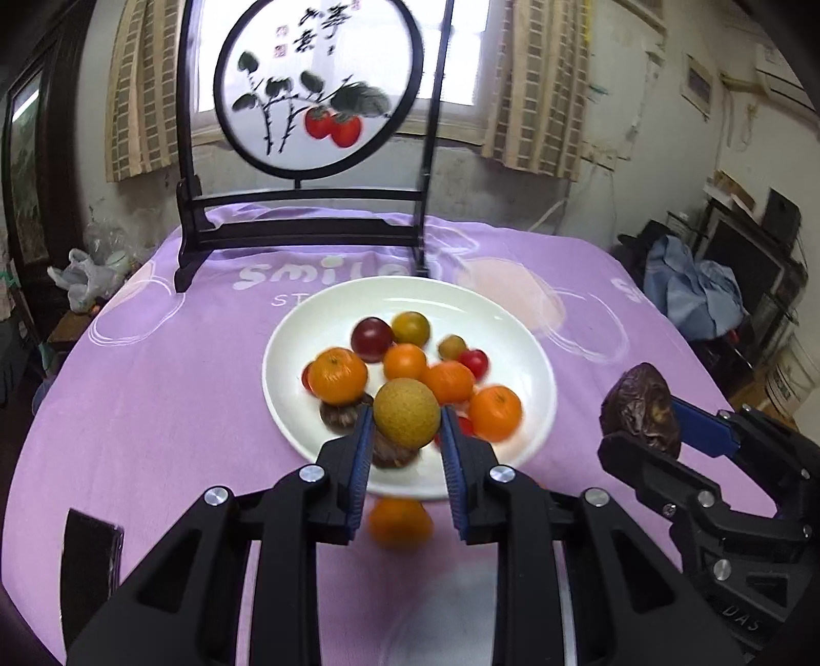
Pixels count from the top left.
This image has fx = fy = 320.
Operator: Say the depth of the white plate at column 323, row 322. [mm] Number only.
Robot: 315
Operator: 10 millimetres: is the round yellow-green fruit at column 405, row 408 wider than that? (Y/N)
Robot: Y.
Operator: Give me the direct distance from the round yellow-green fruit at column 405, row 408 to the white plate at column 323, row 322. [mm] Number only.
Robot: 223
